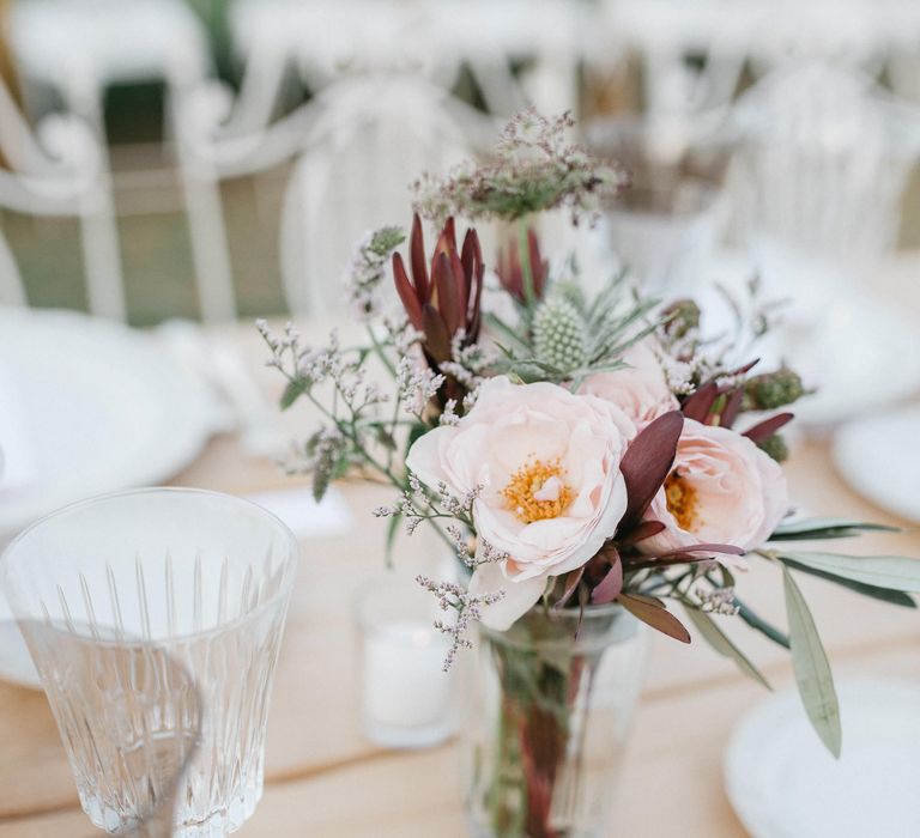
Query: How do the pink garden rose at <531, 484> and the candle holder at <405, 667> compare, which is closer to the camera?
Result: The pink garden rose
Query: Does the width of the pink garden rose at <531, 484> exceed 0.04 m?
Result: Yes
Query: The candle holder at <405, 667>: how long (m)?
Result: 0.071 m
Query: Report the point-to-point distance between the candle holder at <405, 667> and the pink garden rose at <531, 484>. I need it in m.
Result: 0.169 m
